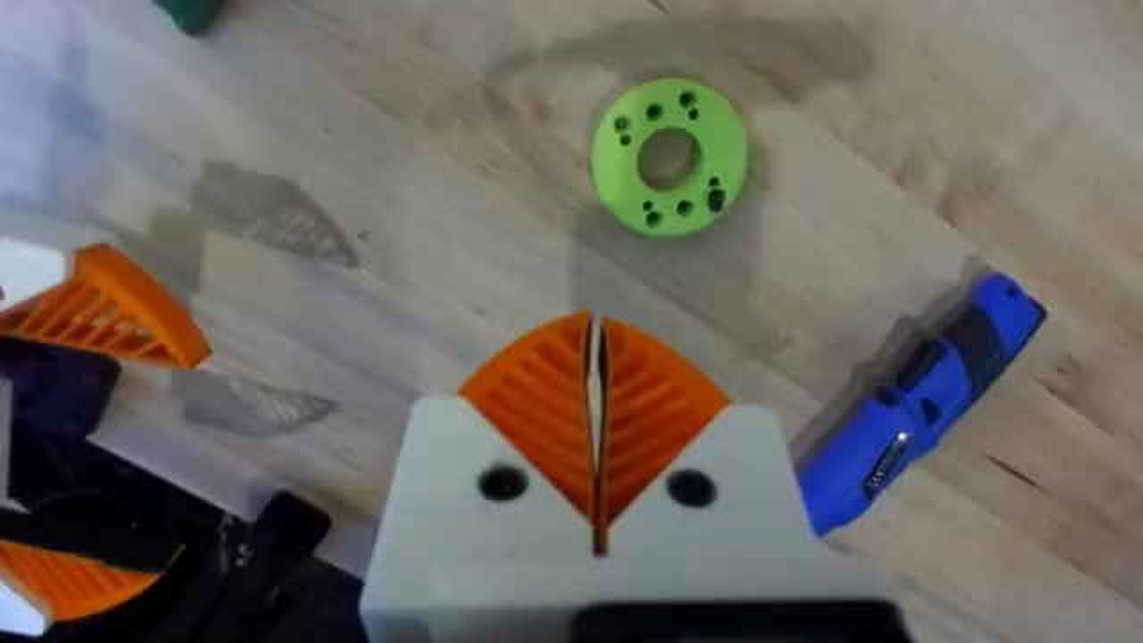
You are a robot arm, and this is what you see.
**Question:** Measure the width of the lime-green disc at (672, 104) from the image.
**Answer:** ~3.5 inches

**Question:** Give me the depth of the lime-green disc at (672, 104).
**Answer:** ~14.3 inches

